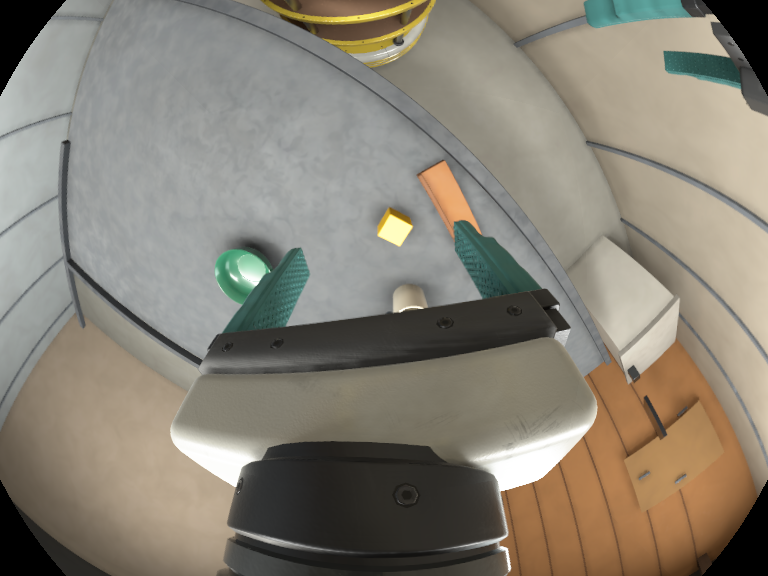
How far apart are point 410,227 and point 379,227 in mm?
61

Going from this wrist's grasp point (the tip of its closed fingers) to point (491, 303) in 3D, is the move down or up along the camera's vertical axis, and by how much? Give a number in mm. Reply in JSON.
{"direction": "down", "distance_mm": 33}

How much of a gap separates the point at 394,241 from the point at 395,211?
0.192ft

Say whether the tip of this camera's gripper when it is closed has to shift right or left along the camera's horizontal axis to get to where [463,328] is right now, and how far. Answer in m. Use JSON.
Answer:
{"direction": "right", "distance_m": 0.025}

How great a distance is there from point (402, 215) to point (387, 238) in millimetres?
55

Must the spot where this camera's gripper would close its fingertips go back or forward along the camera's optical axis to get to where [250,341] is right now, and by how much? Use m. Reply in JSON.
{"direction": "back", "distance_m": 0.107}

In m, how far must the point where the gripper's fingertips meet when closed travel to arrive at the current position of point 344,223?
0.340

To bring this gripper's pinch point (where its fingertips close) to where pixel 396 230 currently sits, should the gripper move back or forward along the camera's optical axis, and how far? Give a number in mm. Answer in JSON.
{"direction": "forward", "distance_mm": 278}

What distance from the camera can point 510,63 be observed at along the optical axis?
88.3 centimetres

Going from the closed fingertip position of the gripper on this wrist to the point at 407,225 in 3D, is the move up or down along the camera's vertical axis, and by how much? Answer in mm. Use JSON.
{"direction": "up", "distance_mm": 84}

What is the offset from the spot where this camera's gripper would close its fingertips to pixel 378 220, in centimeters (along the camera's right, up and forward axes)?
(-0.7, 10.5, 31.5)

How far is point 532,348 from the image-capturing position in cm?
5.4

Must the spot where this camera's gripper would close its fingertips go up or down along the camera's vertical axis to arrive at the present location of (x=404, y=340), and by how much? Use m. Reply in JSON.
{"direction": "down", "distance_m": 0.042}

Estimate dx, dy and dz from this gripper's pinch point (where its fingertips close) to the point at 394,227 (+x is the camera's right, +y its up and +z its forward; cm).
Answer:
(2.3, 8.1, 27.4)

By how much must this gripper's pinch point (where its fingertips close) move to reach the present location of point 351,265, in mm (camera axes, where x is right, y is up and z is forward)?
(-66, 20, 374)

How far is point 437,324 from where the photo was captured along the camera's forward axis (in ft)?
0.227

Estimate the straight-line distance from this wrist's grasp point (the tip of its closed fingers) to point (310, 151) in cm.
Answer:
34.4

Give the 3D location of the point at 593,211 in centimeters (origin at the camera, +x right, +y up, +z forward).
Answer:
(149.7, 54.7, 136.5)

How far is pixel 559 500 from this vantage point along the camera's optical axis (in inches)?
60.30

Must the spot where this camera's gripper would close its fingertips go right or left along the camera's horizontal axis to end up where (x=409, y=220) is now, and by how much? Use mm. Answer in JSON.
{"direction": "right", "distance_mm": 52}
